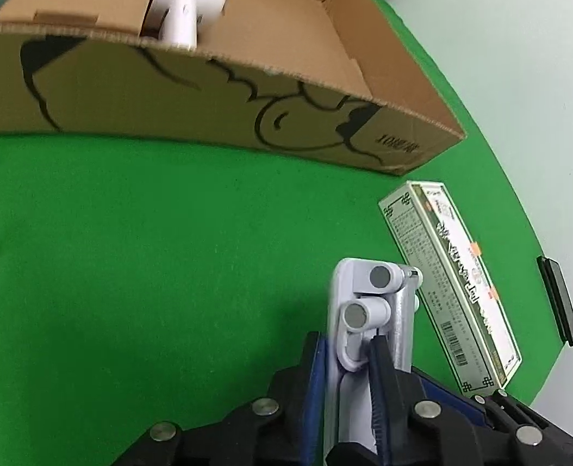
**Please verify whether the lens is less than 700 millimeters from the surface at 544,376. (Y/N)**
Y

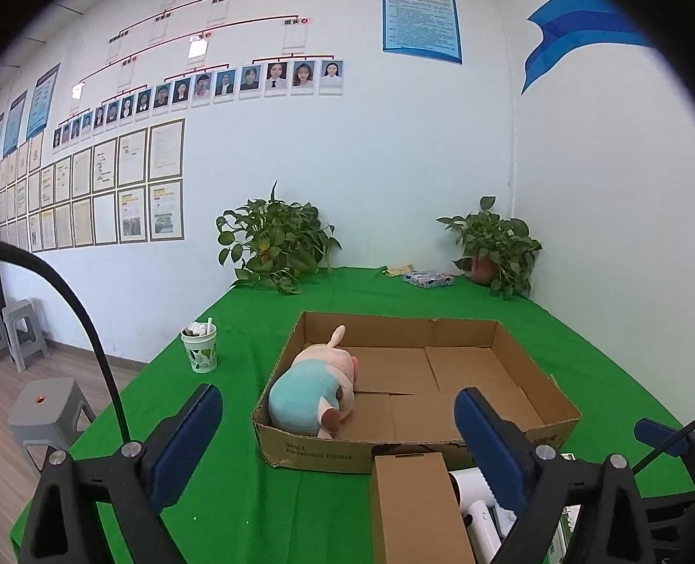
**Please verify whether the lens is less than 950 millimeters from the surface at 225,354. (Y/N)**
Y

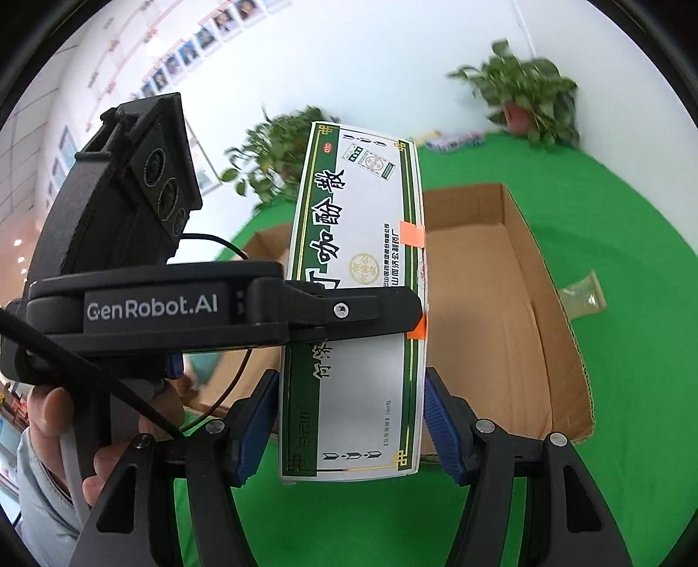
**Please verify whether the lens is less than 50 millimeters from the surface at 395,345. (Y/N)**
N

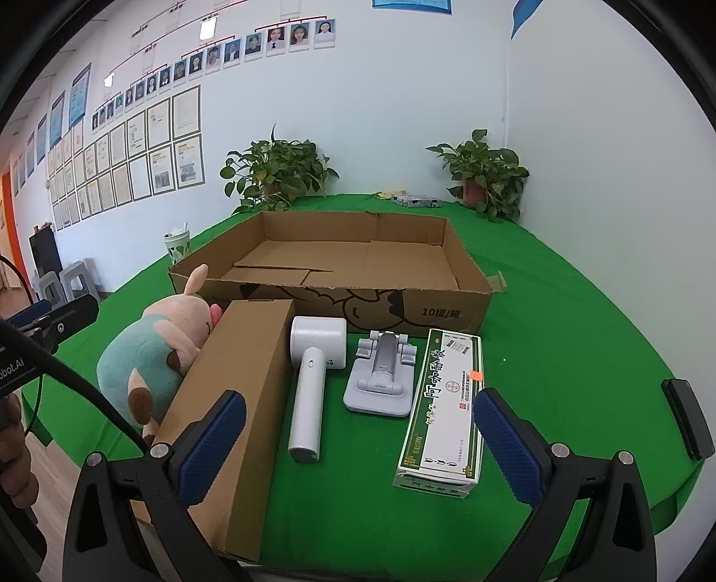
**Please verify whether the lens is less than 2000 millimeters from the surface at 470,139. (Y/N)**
Y

